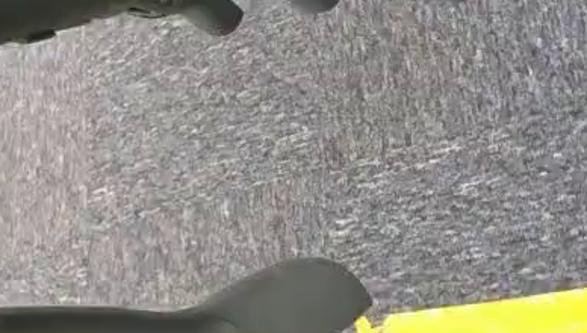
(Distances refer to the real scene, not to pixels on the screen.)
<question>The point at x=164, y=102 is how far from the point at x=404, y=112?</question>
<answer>399 millimeters</answer>
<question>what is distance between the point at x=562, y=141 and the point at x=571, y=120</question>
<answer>21 millimeters</answer>
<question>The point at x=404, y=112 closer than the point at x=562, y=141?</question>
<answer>Nope</answer>
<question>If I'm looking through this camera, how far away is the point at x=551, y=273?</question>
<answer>574 millimeters</answer>
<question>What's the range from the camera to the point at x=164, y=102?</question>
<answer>942 millimeters</answer>
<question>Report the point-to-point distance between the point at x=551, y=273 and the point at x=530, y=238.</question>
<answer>36 millimeters</answer>
